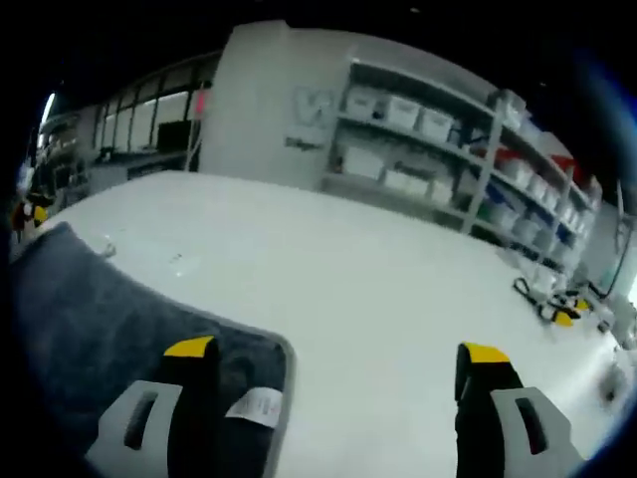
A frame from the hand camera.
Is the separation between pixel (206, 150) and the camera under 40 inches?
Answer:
no
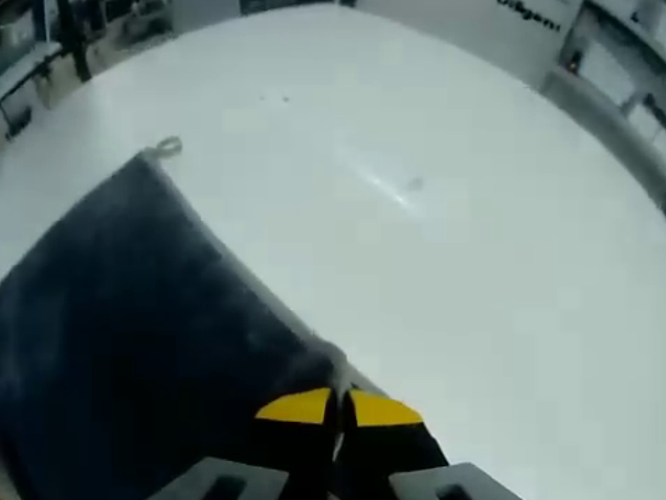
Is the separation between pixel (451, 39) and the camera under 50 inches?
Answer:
no
